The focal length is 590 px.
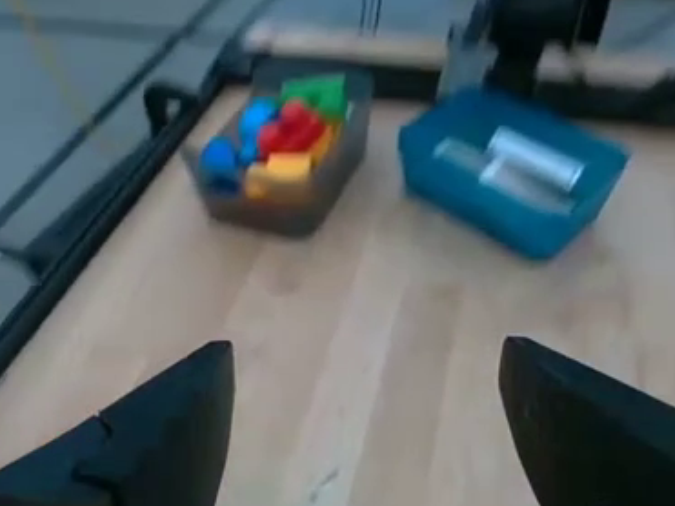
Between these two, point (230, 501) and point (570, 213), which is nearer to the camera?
point (230, 501)

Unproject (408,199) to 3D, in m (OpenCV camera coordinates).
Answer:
(0.072, -0.055, 0.611)

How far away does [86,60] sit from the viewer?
2.67 meters

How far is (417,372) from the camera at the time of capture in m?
0.46

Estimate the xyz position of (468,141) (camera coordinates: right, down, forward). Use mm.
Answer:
(141, -121, 647)

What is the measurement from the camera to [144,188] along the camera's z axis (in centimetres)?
63.4

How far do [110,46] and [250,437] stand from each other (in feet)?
9.17

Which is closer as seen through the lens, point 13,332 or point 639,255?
point 13,332

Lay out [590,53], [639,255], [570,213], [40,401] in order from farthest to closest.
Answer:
[590,53] → [639,255] → [570,213] → [40,401]

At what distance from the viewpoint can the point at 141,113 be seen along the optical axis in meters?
2.33

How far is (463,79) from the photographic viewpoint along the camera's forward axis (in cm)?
73.2

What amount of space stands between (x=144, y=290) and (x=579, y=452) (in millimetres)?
498

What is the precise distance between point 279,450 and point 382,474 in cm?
7.5

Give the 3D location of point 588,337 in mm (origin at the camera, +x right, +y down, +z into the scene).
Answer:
(201, 68, 482)

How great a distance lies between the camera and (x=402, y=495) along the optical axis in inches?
15.53

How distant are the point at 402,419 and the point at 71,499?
40.2 centimetres

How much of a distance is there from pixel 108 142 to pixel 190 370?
232.8 cm

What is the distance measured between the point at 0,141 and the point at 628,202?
231.6 centimetres

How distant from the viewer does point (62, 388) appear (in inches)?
18.11

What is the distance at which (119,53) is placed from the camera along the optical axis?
8.869 ft

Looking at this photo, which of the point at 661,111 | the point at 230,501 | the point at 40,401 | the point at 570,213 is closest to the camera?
the point at 230,501

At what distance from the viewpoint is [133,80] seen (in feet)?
8.12

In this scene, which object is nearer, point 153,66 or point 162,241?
point 162,241
